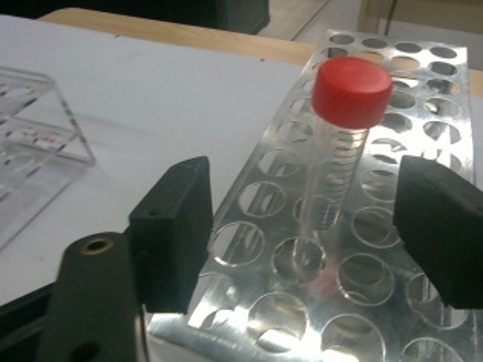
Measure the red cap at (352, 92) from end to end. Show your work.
True span ~ 1.9 cm
Endpoints: (317, 81), (385, 103)
Apparent span = sqrt((385 - 317)**2 + (103 - 81)**2) = 71 px
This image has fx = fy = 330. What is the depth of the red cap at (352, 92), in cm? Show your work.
Depth = focal length * true span / apparent span = 330 * 1.9 / 71 = 8.8 cm
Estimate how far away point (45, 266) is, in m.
0.199
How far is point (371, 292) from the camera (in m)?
0.111
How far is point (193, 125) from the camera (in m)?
0.295
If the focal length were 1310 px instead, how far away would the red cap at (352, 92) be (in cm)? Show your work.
Depth = focal length * true span / apparent span = 1310 * 1.9 / 71 = 35.1 cm
